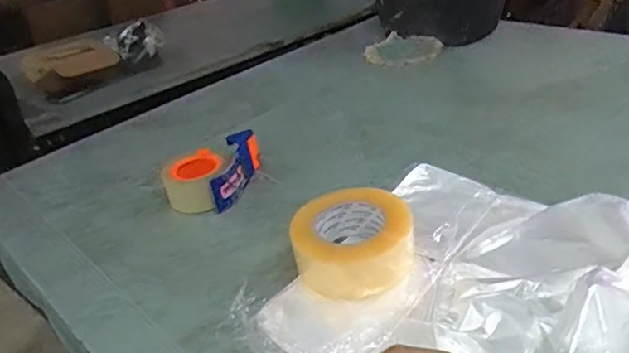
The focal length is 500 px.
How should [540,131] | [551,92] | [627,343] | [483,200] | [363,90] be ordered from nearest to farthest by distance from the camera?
[627,343] → [483,200] → [540,131] → [551,92] → [363,90]

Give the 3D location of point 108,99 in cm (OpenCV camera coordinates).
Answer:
(-79.0, -29.7, 193.4)

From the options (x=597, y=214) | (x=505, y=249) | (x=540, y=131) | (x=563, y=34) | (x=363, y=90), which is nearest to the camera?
(x=597, y=214)

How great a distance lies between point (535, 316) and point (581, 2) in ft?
7.346

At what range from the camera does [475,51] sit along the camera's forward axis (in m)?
1.205

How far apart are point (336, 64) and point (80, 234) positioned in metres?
0.699

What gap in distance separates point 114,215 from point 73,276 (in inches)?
5.08

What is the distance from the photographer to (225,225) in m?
0.716

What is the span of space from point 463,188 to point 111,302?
47.8cm

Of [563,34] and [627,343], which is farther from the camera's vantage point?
[563,34]

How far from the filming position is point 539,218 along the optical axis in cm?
56.6

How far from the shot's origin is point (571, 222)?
515 mm

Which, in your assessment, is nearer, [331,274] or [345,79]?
[331,274]

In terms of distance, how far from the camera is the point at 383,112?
963mm

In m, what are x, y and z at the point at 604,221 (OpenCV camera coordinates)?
(0.273, 0.042, 0.469)

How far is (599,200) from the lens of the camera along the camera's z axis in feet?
1.610

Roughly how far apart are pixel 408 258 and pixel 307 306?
12.1 centimetres

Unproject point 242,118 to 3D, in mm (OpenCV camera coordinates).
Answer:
(-146, -118, 1018)

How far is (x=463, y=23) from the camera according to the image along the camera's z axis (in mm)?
1218

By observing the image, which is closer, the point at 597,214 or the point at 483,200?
the point at 597,214

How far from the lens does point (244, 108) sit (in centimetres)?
104.4

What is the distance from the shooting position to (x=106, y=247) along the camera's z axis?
0.746 meters

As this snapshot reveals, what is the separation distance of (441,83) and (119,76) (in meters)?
1.431
